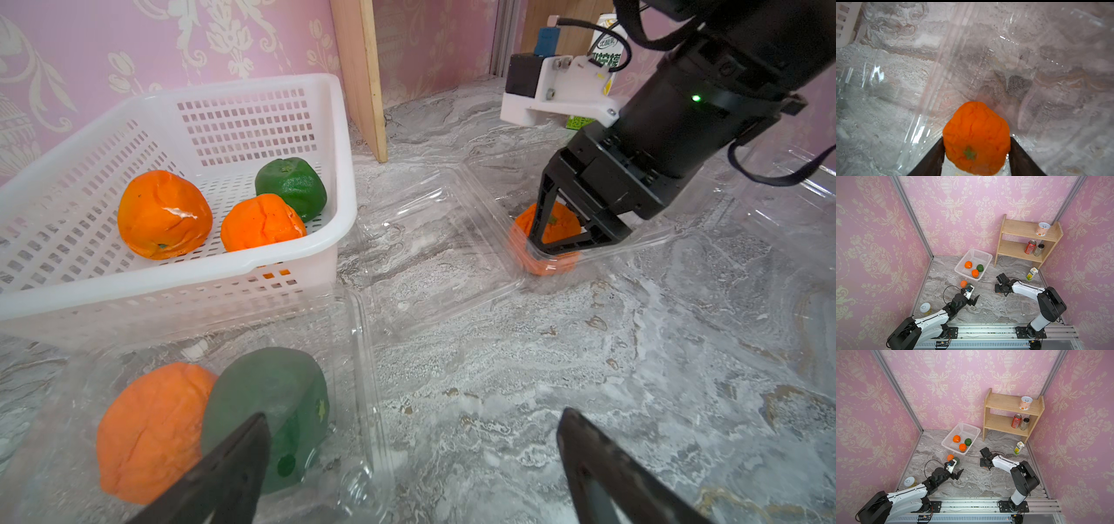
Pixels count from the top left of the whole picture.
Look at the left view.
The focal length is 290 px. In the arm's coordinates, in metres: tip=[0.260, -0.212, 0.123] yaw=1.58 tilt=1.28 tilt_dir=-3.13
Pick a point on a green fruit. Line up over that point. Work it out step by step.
Green fruit: at (271, 399)
Going straight down, the gripper lands at: (419, 499)
Gap right in the picture: about -0.078 m
Gap up in the picture: about 0.031 m
Picture right, in the arm's axes = (cos(yaw), sin(yaw)) = (cos(1.58), sin(1.58)) = (-0.009, 1.000)
Picture up, in the arm's axes = (-sin(yaw), cos(yaw)) = (-1.000, -0.009)
Move = gap right * picture right + gap up * picture up = -0.078 * (-0.009, 1.000) + 0.031 * (-1.000, -0.009) = (-0.030, -0.078) m
Target = tip + move = (0.260, -0.212) + (-0.030, -0.078) = (0.230, -0.290) m
Length of the move = sqrt((-0.030)^2 + (-0.078)^2) = 0.084 m
Lined up to begin with (within 0.02 m)? 0.084 >= 0.02, so no
